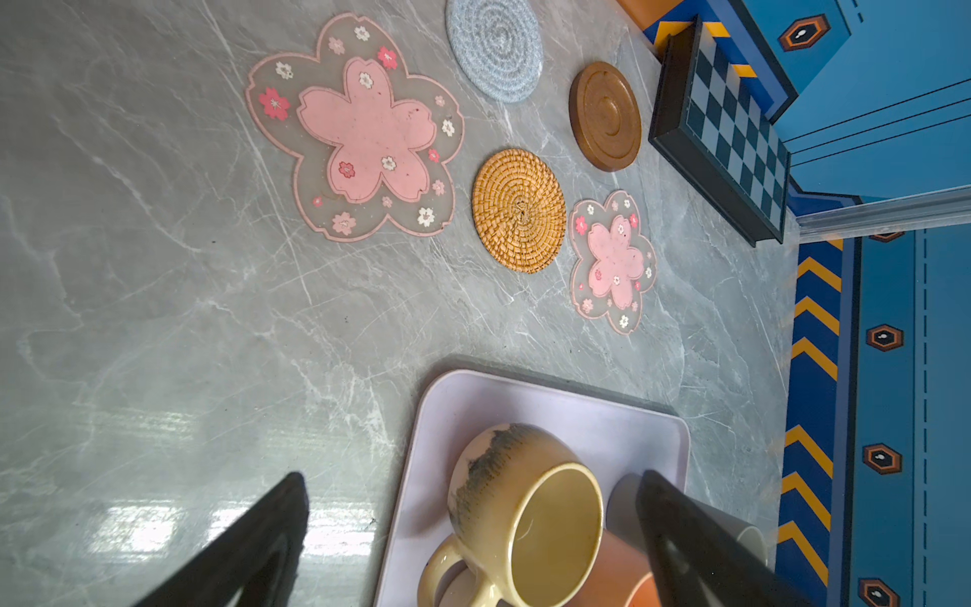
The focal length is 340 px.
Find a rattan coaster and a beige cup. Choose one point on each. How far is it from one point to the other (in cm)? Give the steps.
Rattan coaster: pixel (517, 194), depth: about 31.4 cm
Beige cup: pixel (524, 496), depth: about 20.0 cm
Gap across the image: about 19.9 cm
Depth gap = 31.4 - 20.0 = 11.4 cm
Distance = sqrt(gap across the image^2 + depth gap^2) = sqrt(19.9^2 + 11.4^2) = 22.9 cm
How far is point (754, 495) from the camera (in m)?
0.553
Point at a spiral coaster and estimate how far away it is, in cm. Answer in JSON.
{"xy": [493, 28], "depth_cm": 30.4}
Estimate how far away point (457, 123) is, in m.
0.288
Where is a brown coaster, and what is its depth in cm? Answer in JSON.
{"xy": [605, 115], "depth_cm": 37.7}
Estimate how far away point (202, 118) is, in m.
0.201
